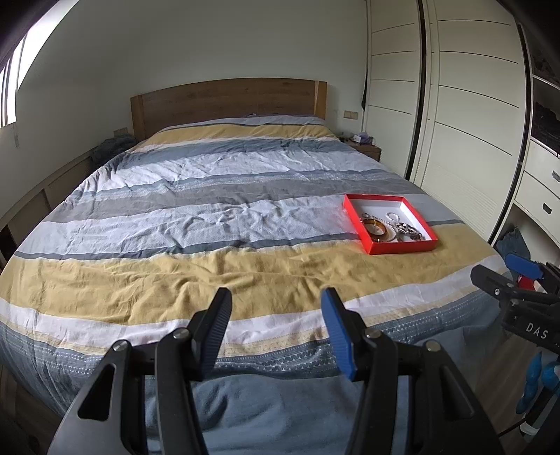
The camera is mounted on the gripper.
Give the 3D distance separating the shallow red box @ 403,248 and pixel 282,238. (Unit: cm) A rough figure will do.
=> 28 cm
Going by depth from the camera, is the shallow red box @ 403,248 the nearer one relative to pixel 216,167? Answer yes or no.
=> yes
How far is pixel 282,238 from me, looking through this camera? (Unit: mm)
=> 478 mm
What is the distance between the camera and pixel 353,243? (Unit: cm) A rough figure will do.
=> 47 cm
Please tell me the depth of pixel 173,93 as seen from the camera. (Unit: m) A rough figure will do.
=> 1.45 m
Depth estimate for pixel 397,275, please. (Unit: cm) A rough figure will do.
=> 38 cm
